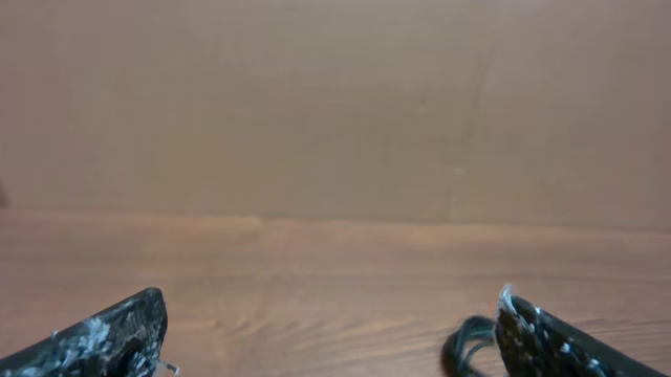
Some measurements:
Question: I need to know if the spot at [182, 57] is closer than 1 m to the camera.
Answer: Yes

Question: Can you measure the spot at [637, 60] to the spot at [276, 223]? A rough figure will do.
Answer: Roughly 0.70 m in a straight line.

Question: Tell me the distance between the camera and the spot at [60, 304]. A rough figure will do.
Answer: Somewhere near 0.43 m.

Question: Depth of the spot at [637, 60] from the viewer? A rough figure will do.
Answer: Close to 0.58 m.

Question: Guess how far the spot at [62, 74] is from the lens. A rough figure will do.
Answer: Roughly 0.52 m from the viewpoint.

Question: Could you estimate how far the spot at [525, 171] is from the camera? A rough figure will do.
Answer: Depth: 0.67 m.

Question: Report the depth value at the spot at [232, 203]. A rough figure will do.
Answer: Roughly 0.64 m.

